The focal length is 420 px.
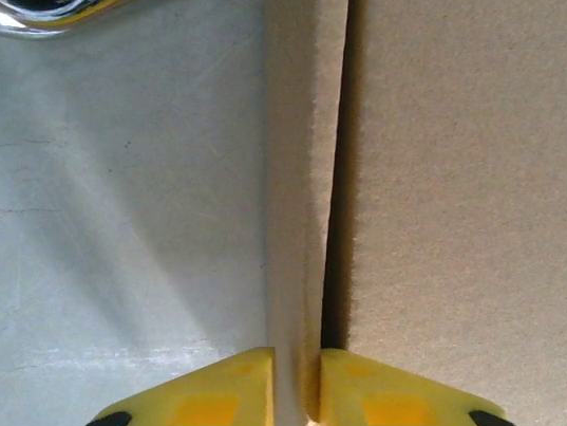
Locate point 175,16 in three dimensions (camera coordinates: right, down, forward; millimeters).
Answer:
(-25, -45, 95)

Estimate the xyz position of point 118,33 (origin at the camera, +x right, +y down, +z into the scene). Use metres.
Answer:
(-0.036, -0.040, 0.092)

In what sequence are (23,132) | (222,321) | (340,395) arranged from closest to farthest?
(340,395) → (23,132) → (222,321)

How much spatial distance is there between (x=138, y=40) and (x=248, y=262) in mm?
63

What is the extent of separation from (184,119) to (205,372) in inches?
2.31

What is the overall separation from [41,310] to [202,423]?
5.7cm

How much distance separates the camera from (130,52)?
94 mm

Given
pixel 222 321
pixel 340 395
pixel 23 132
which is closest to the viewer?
pixel 340 395

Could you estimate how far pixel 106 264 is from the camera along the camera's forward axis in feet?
0.347

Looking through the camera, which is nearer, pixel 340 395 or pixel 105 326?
pixel 340 395

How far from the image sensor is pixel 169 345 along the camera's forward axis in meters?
0.118

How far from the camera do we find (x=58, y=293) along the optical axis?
0.104 m

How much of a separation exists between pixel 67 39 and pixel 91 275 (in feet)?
0.181

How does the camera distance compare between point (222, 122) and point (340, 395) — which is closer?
point (340, 395)

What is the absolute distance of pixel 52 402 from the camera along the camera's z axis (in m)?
0.112

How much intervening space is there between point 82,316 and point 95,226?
0.081 ft

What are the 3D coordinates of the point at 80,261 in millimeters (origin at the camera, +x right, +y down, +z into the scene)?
(-50, 12, 104)

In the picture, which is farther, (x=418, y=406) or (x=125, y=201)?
(x=125, y=201)

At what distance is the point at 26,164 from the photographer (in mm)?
94

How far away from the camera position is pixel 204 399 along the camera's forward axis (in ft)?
0.231

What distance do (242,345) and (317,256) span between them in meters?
0.051

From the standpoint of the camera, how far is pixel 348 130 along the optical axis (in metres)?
0.095

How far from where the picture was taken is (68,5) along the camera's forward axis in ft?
0.268
